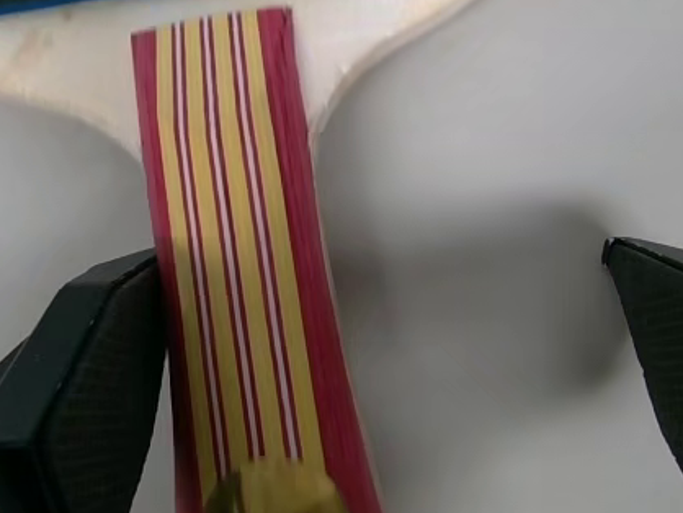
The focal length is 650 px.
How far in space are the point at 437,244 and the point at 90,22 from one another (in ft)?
0.217

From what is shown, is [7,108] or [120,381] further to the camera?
[7,108]

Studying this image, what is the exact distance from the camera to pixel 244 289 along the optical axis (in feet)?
0.277

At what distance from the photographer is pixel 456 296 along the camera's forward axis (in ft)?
0.342

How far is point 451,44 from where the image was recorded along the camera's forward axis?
11.1 centimetres

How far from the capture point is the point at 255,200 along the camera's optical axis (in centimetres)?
8.7

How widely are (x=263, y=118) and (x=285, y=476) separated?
0.154 ft

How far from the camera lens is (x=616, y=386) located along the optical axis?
4.02 inches

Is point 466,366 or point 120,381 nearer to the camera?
point 120,381

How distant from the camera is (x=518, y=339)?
10.3cm

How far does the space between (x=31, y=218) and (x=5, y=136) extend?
1.6 cm

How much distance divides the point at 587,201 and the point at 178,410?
0.235ft

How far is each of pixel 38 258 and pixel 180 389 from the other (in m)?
0.039

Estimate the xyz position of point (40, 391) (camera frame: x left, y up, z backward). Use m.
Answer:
(0.029, -0.013, -0.062)

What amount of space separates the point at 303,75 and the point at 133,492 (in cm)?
6.1

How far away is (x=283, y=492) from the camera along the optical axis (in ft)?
0.254

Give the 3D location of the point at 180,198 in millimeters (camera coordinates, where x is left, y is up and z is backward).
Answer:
(22, 8, -88)

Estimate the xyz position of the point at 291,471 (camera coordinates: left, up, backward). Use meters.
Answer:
(0.006, -0.026, -0.079)

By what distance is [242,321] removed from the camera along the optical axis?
0.084 m

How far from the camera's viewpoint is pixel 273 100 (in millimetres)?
90
